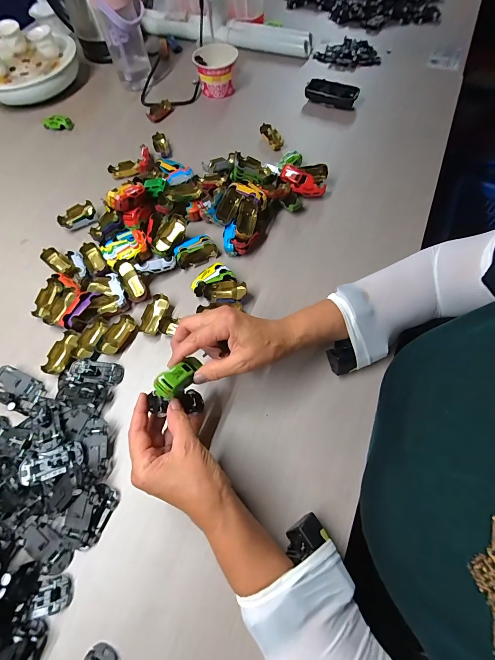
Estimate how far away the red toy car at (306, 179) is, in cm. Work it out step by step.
Opposite edges: (281, 170), (323, 194)
Actual size ≈ 8.6 cm
Size in the image = √((323 − 281)² + (194 − 170)²) = 48 px
Focal length ≈ 300 px
Depth = focal length × actual size ÷ size in the image = 300 × 8.6 ÷ 48 = 53.8 cm
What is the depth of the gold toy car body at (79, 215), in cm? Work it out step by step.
Opposite edges: (59, 225), (95, 209)
Actual size ≈ 7.0 cm
Size in the image = √((95 − 59)² + (225 − 209)²) = 39 px
Depth = focal length × actual size ÷ size in the image = 300 × 7.0 ÷ 39 = 53.8 cm
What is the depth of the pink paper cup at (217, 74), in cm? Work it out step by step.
Opposite edges: (215, 42), (215, 99)
Actual size ≈ 12.5 cm
Size in the image = 99 − 42 = 57 px
Depth = focal length × actual size ÷ size in the image = 300 × 12.5 ÷ 57 = 65.8 cm
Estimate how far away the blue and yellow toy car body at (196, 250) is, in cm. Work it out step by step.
Opposite edges: (175, 261), (215, 244)
Actual size ≈ 7.0 cm
Size in the image = √((215 − 175)² + (261 − 244)²) = 43 px
Depth = focal length × actual size ÷ size in the image = 300 × 7.0 ÷ 43 = 48.8 cm
